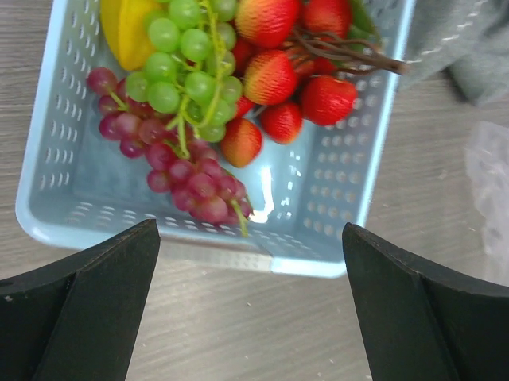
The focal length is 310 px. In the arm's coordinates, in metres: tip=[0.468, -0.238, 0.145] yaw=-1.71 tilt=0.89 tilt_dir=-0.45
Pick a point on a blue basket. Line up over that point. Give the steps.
Blue basket: at (82, 192)
Going straight down, the gripper lands at: (215, 212)
Gap right in the image: about -0.089 m
Gap up in the image: about 0.012 m
Image right, in the arm's axes = (cos(yaw), sin(yaw)) = (cos(-1.71), sin(-1.71)) = (-0.139, -0.990)
Image up, in the arm's axes = (-sin(yaw), cos(yaw)) = (0.990, -0.139)
Move = gap right * image right + gap up * image up = -0.089 * (-0.139, -0.990) + 0.012 * (0.990, -0.139) = (0.024, 0.086) m
Goal = tip + move = (0.468, -0.238) + (0.024, 0.086) = (0.492, -0.152) m
Length of the move = sqrt(0.024^2 + 0.086^2) = 0.089 m
Lined up before moving (within 0.02 m)? 0.089 >= 0.02, so no
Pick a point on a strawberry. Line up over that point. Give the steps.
Strawberry: at (328, 97)
Going straight down, the gripper lands at: (215, 212)
Gap right in the image: about 0.076 m
Gap up in the image: about 0.081 m
Image right, in the arm's axes = (cos(yaw), sin(yaw)) = (cos(-1.71), sin(-1.71)) = (-0.139, -0.990)
Image up, in the arm's axes = (-sin(yaw), cos(yaw)) = (0.990, -0.139)
Move = gap right * image right + gap up * image up = 0.076 * (-0.139, -0.990) + 0.081 * (0.990, -0.139) = (0.070, -0.086) m
Goal = tip + move = (0.468, -0.238) + (0.070, -0.086) = (0.538, -0.324) m
Length of the move = sqrt(0.070^2 + (-0.086)^2) = 0.111 m
Lined up before moving (within 0.02 m)? 0.111 >= 0.02, so no
